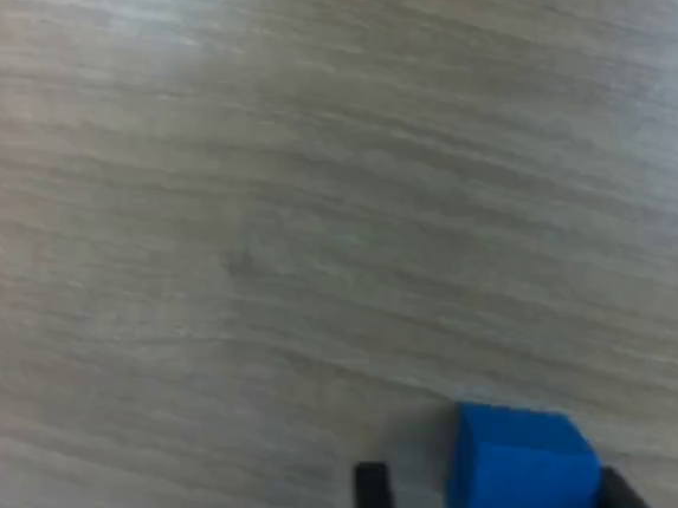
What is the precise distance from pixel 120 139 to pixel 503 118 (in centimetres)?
8.6

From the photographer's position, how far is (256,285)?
16.7cm

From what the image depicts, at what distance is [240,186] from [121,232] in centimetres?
2.9

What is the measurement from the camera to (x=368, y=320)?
168 millimetres

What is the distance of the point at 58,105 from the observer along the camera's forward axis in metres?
0.162

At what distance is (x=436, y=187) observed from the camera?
0.536 ft

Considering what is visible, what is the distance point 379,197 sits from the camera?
0.538 ft

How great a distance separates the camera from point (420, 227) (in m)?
0.165

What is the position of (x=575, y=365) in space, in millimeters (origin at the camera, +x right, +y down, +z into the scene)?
(55, 26, 169)

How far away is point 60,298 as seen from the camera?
0.551 feet

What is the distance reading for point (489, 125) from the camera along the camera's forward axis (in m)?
0.161

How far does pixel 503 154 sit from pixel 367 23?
0.137 feet

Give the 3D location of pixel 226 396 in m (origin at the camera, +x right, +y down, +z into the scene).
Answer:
(-0.027, 0.034, 0.171)

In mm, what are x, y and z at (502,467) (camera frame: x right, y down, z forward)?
(32, 42, 143)

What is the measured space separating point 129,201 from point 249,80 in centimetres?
3.8

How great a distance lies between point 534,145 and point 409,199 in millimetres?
30

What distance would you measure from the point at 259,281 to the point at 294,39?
55 mm

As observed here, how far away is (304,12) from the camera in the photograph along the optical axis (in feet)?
0.520
